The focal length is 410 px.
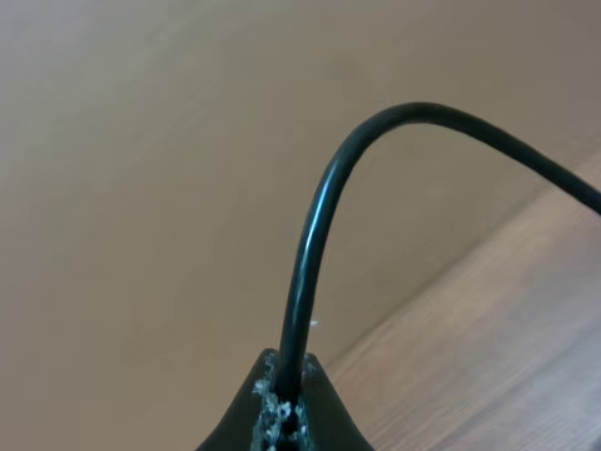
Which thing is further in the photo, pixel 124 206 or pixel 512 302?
pixel 512 302

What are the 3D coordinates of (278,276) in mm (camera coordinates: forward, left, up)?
(489, 26, -61)

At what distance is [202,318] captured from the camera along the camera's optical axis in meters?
0.491

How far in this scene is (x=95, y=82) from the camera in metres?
0.366

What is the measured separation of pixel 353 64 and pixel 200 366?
403mm

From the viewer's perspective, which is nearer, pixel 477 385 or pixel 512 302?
pixel 477 385

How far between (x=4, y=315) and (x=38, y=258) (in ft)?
0.268

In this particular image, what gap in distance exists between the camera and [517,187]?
1.670ft

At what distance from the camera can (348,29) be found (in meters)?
0.395

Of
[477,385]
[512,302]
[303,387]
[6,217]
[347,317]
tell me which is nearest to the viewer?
[303,387]

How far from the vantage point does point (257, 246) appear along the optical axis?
0.466 m

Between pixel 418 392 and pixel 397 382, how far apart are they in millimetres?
30

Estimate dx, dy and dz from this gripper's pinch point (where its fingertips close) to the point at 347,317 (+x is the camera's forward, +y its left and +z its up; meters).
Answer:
(0.442, -0.064, -0.087)

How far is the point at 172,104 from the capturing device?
38.7cm

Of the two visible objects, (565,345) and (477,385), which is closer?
(565,345)

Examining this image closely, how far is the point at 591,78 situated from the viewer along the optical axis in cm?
47.0

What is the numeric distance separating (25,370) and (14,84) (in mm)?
324

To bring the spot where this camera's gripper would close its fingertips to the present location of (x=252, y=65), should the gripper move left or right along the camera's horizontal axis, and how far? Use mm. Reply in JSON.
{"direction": "left", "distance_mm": 44}

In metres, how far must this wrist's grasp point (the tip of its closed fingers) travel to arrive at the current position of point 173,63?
0.354

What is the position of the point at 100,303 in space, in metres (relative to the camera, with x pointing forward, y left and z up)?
(0.454, 0.226, -0.088)

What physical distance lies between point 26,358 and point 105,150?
271 millimetres

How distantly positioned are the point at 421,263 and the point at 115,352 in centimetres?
39.4

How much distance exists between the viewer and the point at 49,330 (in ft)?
1.491

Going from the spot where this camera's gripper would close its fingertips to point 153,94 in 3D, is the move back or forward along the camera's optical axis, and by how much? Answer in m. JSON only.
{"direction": "forward", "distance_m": 0.285}

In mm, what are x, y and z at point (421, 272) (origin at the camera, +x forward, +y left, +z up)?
(532, -157, -61)

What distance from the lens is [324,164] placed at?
1.451ft

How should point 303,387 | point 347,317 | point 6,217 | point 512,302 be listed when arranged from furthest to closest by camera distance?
point 347,317 → point 512,302 → point 6,217 → point 303,387
